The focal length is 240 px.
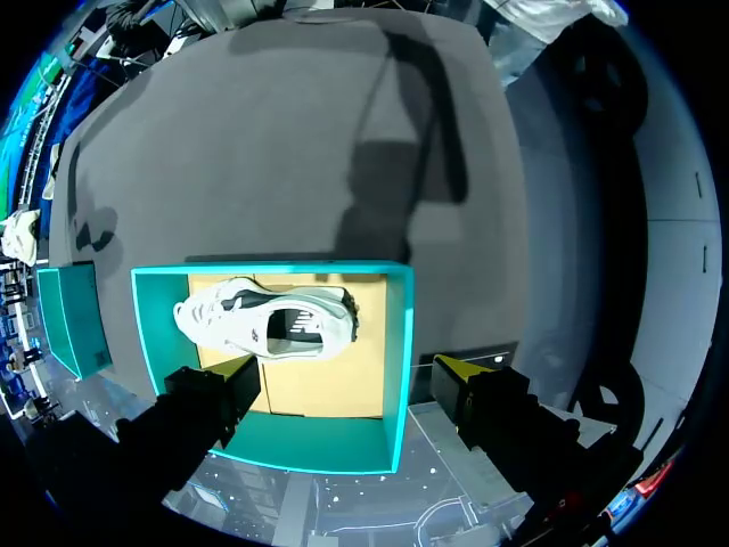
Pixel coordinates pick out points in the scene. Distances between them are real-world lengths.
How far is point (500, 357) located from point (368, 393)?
0.267 metres

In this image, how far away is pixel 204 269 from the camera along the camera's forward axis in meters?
0.228

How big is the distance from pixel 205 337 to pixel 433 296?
1.183ft

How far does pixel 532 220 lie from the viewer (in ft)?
1.211

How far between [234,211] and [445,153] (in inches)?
14.62

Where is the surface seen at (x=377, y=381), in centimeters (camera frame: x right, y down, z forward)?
(3.5, 18.6, 38.4)

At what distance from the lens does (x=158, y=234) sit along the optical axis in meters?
0.358

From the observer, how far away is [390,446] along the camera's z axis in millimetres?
293

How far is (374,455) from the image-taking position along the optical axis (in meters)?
0.295

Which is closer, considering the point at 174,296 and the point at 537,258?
the point at 174,296

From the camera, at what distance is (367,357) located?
380 mm

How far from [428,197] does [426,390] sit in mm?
339

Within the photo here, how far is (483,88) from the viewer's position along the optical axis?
338mm

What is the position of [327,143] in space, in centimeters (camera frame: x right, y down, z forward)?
(-4.8, -21.1, 35.1)

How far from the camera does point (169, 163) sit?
0.344 m

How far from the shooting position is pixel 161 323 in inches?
11.19

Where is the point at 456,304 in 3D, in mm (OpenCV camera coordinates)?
(167, 54, 381)

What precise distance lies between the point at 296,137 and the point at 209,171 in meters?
0.173

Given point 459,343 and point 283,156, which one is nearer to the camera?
point 283,156

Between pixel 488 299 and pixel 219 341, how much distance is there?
0.435 metres

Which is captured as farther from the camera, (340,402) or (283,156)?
(340,402)
